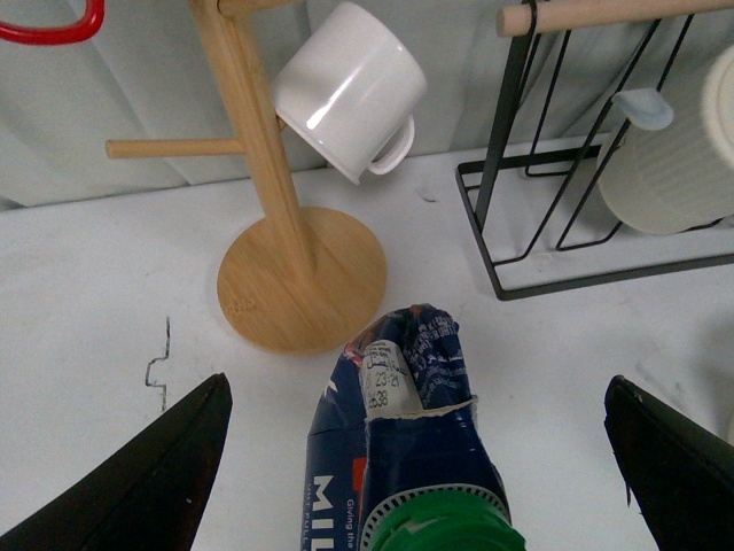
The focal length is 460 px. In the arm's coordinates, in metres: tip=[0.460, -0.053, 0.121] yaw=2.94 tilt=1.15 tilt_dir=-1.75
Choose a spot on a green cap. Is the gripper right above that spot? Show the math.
Green cap: pixel (442, 529)
Where the gripper would land: (406, 378)
Gap right in the picture ≈ 0.003 m
Gap up in the picture ≈ -0.031 m
Picture right, in the arm's axes = (cos(yaw), sin(yaw)) = (cos(2.94), sin(2.94)) = (-0.980, 0.200)
Picture up, in the arm's axes = (-sin(yaw), cos(yaw)) = (-0.200, -0.980)
Move = gap right × picture right + gap up × picture up = 0.003 × (-0.980, 0.200) + (-0.031) × (-0.200, -0.980) = (0.003, 0.031) m
Goal = tip + move = (0.460, -0.053) + (0.003, 0.031) = (0.463, -0.022) m
Length of the move = √(0.003² + 0.031²) = 0.031 m
Lined up (within 0.02 m)? 0.031 ≥ 0.02, so no
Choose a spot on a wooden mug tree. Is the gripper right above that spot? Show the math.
Wooden mug tree: pixel (299, 280)
Where the gripper would land: (406, 378)
Gap right in the picture ≈ -0.062 m
Gap up in the picture ≈ 0.149 m
Picture right, in the arm's axes = (cos(yaw), sin(yaw)) = (cos(2.94), sin(2.94)) = (-0.980, 0.200)
Picture up, in the arm's axes = (-sin(yaw), cos(yaw)) = (-0.200, -0.980)
Move = gap right × picture right + gap up × picture up = -0.062 × (-0.980, 0.200) + 0.149 × (-0.200, -0.980) = (0.031, -0.158) m
Goal = tip + move = (0.460, -0.053) + (0.031, -0.158) = (0.491, -0.211) m
Length of the move = √(0.031² + (-0.158)²) = 0.161 m
Lined up (within 0.02 m)? 0.161 ≥ 0.02, so no
